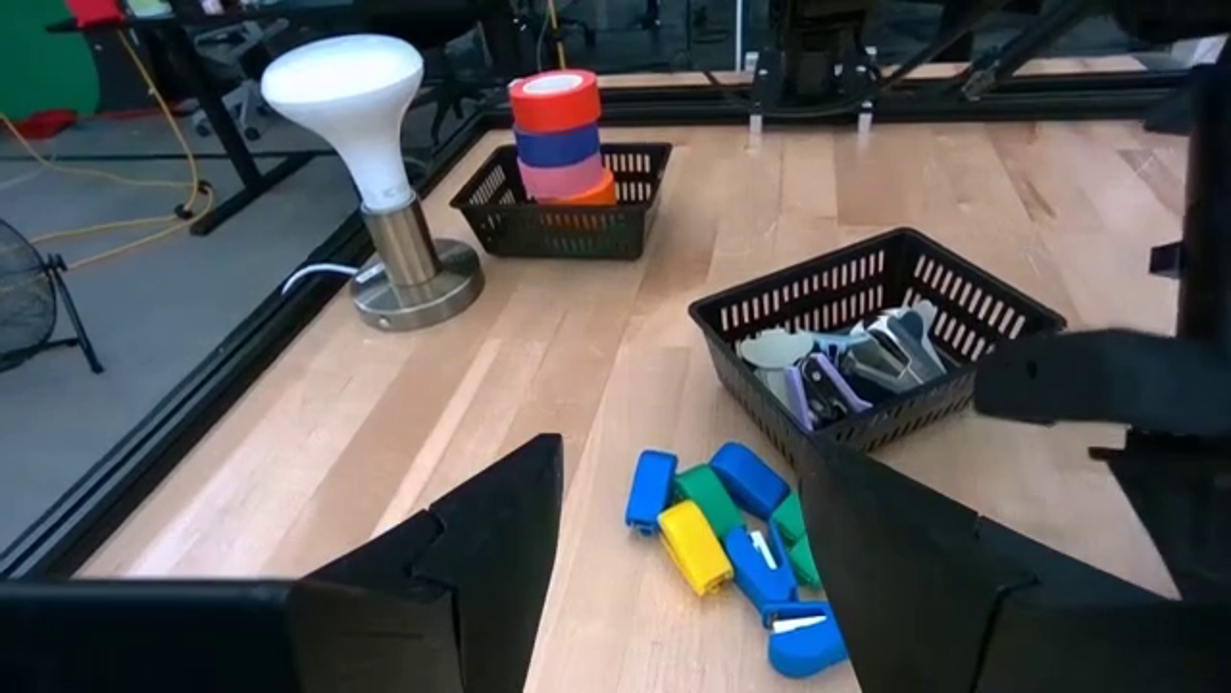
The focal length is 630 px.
teleop here, will the tape at [552, 97] fit between the pads at 3 centimetres open? Reply YES or NO.
NO

